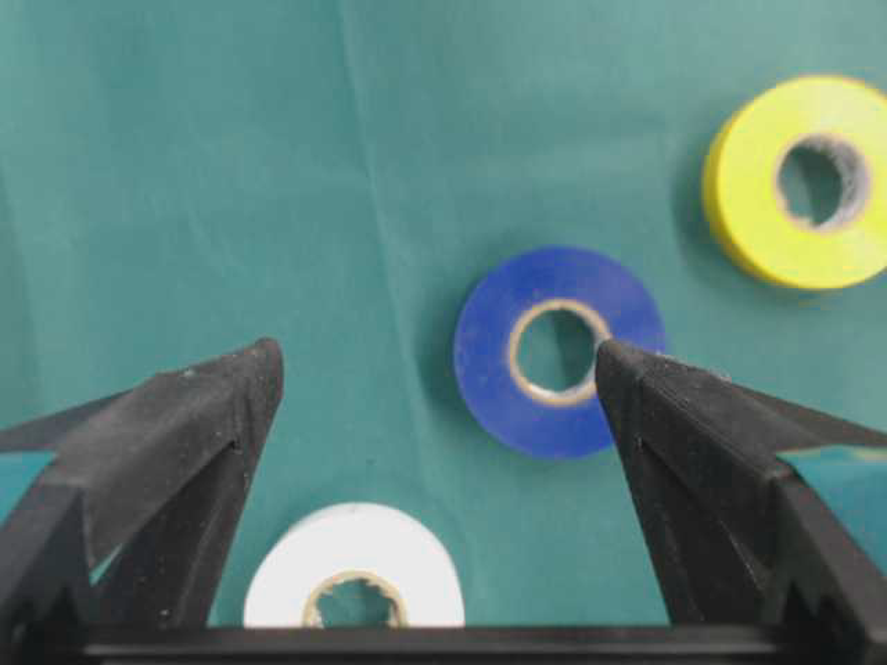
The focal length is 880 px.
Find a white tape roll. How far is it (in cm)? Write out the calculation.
Position in the image: (374, 543)
Endpoints: (260, 565), (452, 564)
Apparent span = sqrt((452 - 260)^2 + (565 - 564)^2) = 192 px
True span: about 6.7 cm
Distance = focal length * true span / apparent span = 880 * 6.7 / 192 = 30.7 cm
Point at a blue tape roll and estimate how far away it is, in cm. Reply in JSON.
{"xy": [537, 421], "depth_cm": 30.9}
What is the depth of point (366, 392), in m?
0.326
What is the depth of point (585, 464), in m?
0.327
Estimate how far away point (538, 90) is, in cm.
32.6
